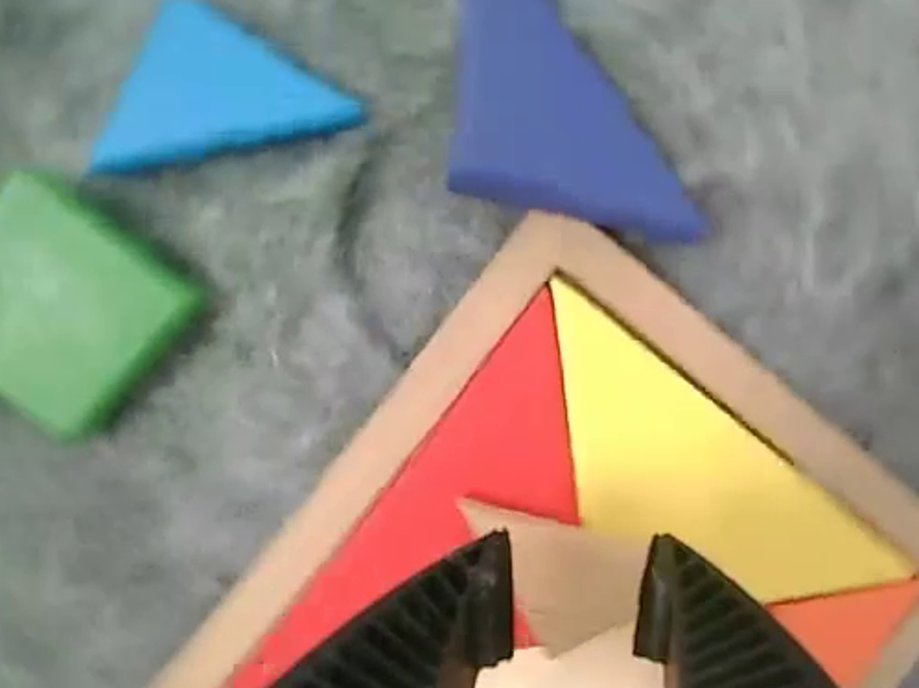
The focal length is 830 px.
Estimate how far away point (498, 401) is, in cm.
15.7
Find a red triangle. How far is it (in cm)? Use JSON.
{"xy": [498, 447], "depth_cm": 15.9}
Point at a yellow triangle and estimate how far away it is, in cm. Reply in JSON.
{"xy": [665, 464], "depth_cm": 16.4}
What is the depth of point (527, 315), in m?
0.156
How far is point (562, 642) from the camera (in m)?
0.165
